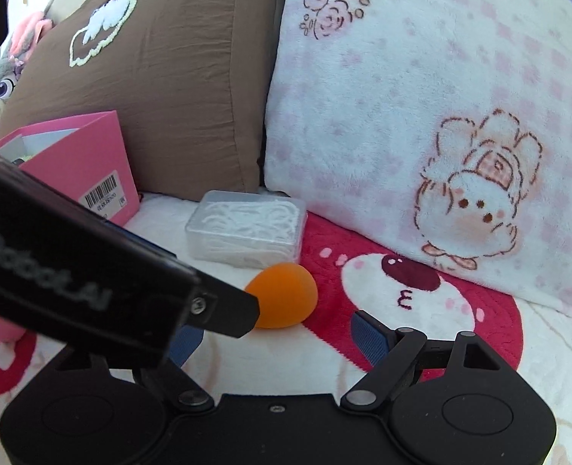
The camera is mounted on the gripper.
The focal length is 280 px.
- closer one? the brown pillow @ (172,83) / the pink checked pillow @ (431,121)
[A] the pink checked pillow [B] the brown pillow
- [A] the pink checked pillow
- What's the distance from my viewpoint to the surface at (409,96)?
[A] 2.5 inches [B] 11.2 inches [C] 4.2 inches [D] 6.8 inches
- [D] 6.8 inches
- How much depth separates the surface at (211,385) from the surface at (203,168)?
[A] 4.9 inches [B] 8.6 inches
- [A] 4.9 inches
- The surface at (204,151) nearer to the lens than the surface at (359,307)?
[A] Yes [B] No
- [B] No
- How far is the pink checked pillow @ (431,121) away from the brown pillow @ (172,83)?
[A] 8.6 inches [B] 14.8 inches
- [A] 8.6 inches
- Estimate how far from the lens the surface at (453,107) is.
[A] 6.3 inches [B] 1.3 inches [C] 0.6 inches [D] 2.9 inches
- [A] 6.3 inches
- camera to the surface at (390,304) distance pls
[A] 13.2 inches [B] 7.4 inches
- [B] 7.4 inches
